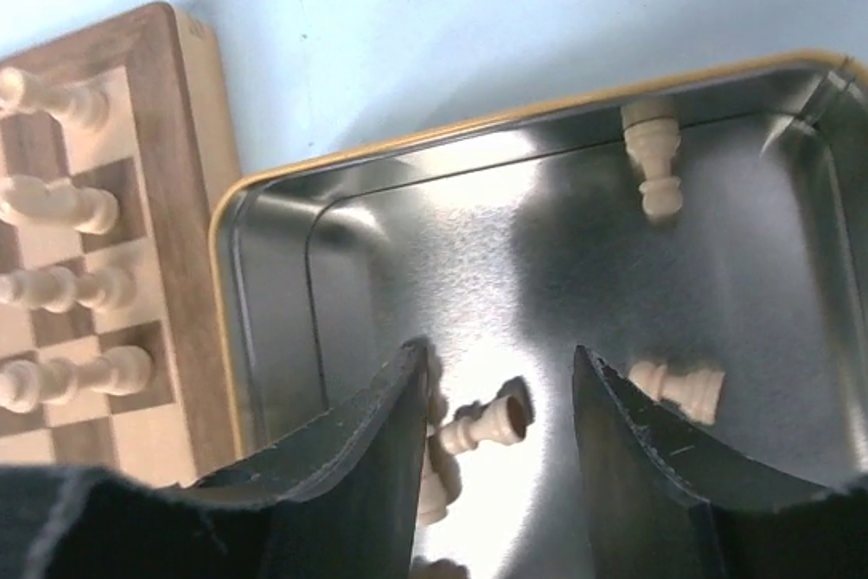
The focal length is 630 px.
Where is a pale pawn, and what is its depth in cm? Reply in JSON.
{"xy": [23, 199], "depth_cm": 19.6}
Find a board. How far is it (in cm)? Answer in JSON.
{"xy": [162, 154], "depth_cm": 22.3}
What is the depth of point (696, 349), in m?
0.196
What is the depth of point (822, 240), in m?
0.186
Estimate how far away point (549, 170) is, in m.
0.208
